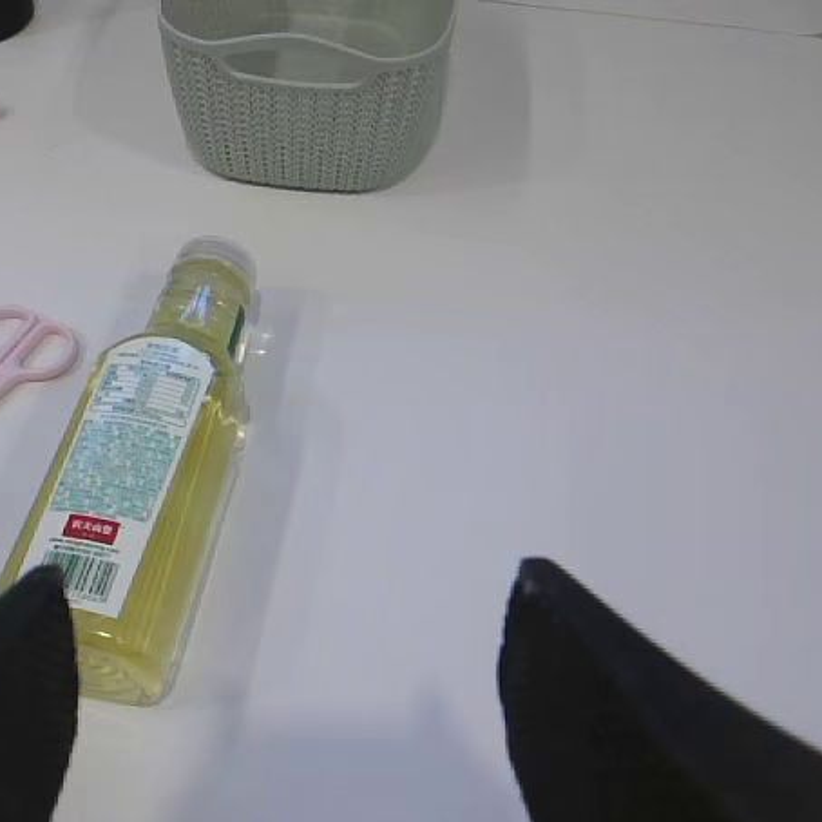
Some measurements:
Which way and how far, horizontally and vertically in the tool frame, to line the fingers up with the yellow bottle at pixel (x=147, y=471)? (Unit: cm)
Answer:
left by 5 centimetres, then down by 8 centimetres
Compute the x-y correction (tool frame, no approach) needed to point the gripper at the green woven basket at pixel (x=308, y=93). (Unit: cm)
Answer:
right by 2 centimetres, then up by 3 centimetres
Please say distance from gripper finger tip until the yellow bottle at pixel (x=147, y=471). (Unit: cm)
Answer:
20 centimetres
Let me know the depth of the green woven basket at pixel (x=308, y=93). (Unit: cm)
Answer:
44 centimetres
